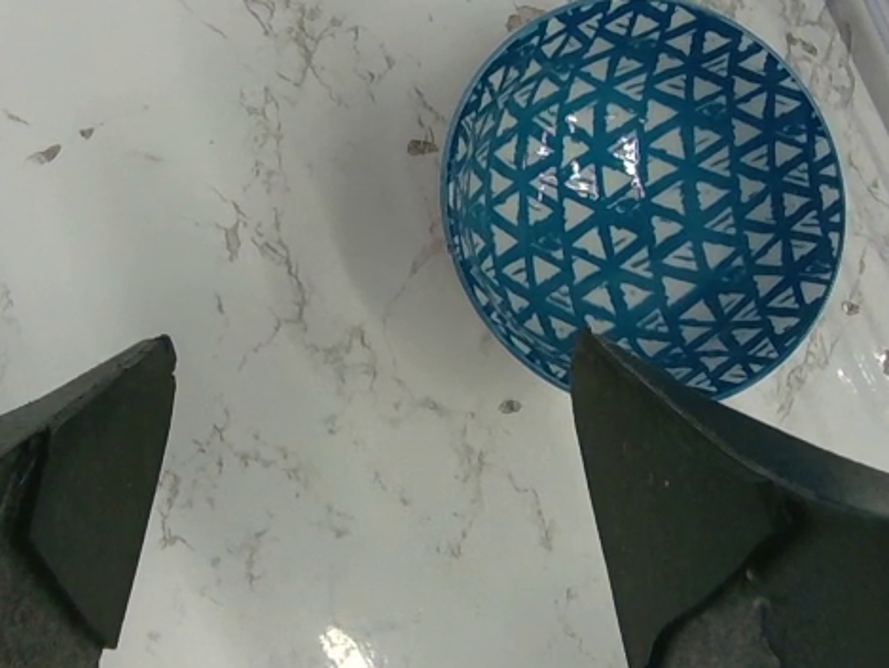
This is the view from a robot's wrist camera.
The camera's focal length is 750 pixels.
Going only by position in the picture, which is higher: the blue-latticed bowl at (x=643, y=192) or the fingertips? the blue-latticed bowl at (x=643, y=192)
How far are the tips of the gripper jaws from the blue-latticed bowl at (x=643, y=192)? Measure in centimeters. 14.5 centimeters
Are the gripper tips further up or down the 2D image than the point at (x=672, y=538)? up
